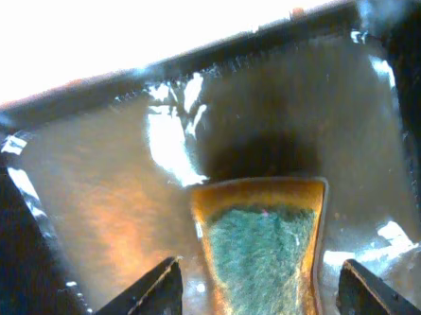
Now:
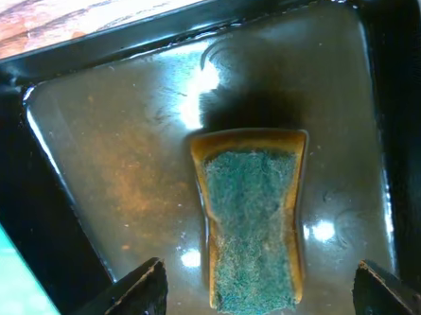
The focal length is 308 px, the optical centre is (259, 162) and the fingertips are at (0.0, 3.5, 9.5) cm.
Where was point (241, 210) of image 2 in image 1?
[251, 278]
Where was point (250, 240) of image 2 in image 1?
[262, 314]
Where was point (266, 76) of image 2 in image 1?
[274, 119]
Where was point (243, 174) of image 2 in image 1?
[253, 237]
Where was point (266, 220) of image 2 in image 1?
[280, 288]
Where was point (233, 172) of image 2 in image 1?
[241, 233]
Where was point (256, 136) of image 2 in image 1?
[268, 189]
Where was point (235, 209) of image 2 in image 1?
[244, 275]
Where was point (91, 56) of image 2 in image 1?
[85, 102]
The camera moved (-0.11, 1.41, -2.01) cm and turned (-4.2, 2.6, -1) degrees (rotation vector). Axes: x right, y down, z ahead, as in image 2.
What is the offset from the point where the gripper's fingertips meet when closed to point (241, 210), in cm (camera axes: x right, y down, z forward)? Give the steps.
Same point in image 1: (251, 278)
Lens distortion: small
With the camera's turn undone = (251, 278) rotated by (4.2, -2.6, 1) degrees = (236, 253)
Shift in y = 253 - 210 = 43 px
Pixels from centre = 253 - 162 = 91 px
Depth = (focal length * move down - pixels from centre * move ahead) / shift = (308 * 1.41 - 91 * (-2.01)) / 43 = (434.28 - (-182.91)) / 43 = 617.19 / 43 = 14.4 cm
Right of the camera = (x - centre x) * depth / focal length = (241 - 259) * 14.4 / 308 = -0.8 cm
Down from the camera = (y - centre y) * depth / focal length = (210 - 162) * 14.4 / 308 = 2.2 cm
Offset = (right, down, depth) - fingertips = (-0.8, 2.2, 14.4) - (0.0, 3.5, 9.5) = (-0.8, -1.3, 4.9) cm
Between the fingers? no
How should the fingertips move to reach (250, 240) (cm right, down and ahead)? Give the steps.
Same point in image 1: (262, 314)
Lens distortion: small
With the camera's turn undone = (262, 314) rotated by (4.2, -2.6, 1) degrees = (246, 287)
Shift in y = 287 - 240 = 47 px
Pixels from centre = 287 - 162 = 125 px
Depth = (focal length * move down - pixels from centre * move ahead) / shift = (308 * 1.41 - 125 * (-2.01)) / 47 = (434.28 - (-251.25)) / 47 = 685.53 / 47 = 14.6 cm
Right of the camera = (x - centre x) * depth / focal length = (250 - 259) * 14.6 / 308 = -0.4 cm
Down from the camera = (y - centre y) * depth / focal length = (240 - 162) * 14.6 / 308 = 3.7 cm
Offset = (right, down, depth) - fingertips = (-0.4, 3.7, 14.6) - (0.0, 3.5, 9.5) = (-0.4, 0.2, 5.1) cm
Between the fingers? no
